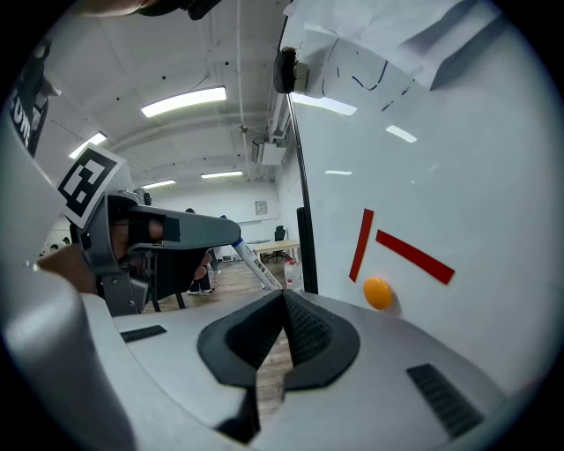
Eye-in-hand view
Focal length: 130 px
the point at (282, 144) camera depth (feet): 8.7
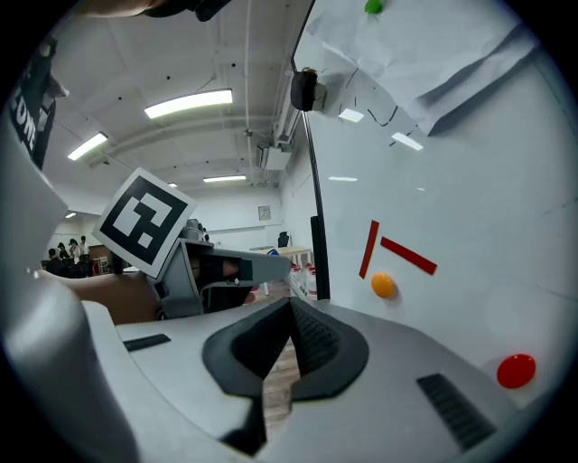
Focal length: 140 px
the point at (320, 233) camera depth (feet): 0.9
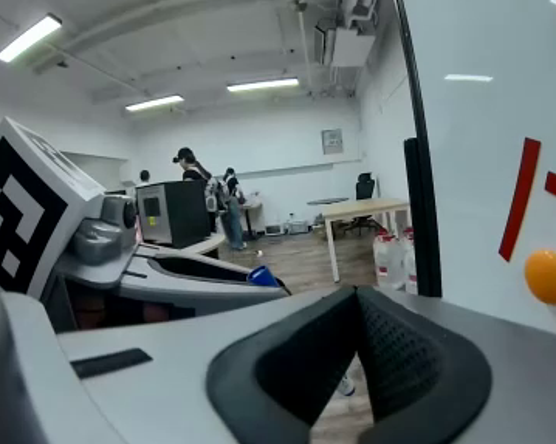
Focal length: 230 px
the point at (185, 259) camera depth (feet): 0.6
